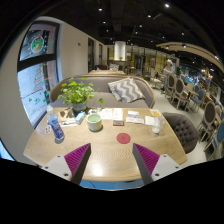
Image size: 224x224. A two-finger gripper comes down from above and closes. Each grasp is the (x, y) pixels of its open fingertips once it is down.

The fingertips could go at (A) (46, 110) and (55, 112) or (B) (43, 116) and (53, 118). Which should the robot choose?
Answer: A

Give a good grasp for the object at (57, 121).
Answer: [[45, 111], [55, 111]]

